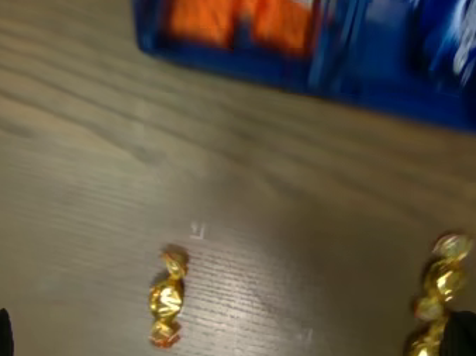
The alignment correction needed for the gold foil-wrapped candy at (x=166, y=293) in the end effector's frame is 4.1 centimeters left and 12.1 centimeters down.
